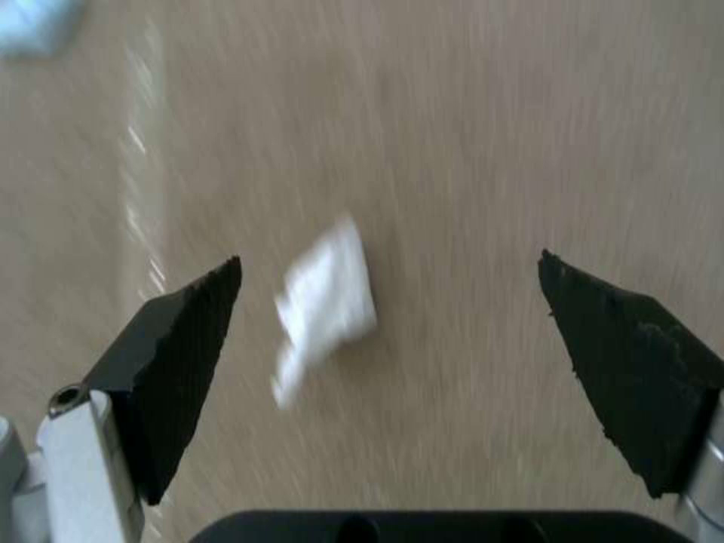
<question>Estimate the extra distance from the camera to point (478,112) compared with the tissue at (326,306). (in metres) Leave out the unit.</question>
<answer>0.054</answer>
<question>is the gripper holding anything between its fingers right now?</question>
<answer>No, nothing gripped</answer>
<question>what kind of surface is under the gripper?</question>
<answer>Plain tan/brown surface</answer>
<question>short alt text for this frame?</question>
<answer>Open black-fingered gripper above a crumpled white scrap</answer>
